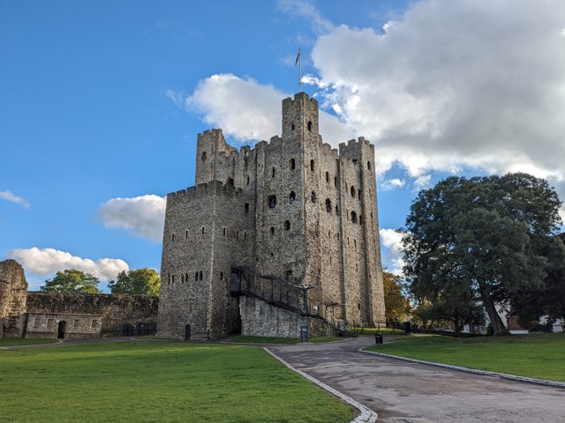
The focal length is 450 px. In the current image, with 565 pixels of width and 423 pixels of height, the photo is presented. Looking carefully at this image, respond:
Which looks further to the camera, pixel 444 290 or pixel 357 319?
pixel 357 319

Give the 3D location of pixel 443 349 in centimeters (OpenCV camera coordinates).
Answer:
(845, 725, 2338)

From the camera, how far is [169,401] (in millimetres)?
8945

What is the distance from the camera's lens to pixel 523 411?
8242 millimetres

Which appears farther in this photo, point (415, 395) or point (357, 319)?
point (357, 319)

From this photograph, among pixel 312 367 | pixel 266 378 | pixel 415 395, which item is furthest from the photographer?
pixel 312 367

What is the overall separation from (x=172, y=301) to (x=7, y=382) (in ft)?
92.9

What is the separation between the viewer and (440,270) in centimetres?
3009

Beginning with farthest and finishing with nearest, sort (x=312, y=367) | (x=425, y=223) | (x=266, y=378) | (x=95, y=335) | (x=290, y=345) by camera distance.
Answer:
(x=95, y=335) > (x=425, y=223) > (x=290, y=345) > (x=312, y=367) > (x=266, y=378)

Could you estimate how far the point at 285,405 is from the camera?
8.43m

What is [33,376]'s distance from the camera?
13297mm

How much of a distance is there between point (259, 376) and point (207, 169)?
38808 millimetres

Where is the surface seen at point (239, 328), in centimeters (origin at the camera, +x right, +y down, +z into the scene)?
(-385, 1051, 4003)

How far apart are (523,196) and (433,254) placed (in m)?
7.44

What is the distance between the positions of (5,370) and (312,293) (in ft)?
86.8

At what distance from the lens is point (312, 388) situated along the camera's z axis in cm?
1065

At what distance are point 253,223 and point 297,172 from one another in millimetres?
6770

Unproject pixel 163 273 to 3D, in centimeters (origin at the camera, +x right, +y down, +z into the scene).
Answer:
(-1115, 585, 4184)

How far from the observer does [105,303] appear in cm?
4419

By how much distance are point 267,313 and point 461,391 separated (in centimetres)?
2625

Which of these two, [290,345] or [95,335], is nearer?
[290,345]

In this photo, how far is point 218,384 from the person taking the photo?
11359 millimetres

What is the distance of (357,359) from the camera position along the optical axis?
19.2 m
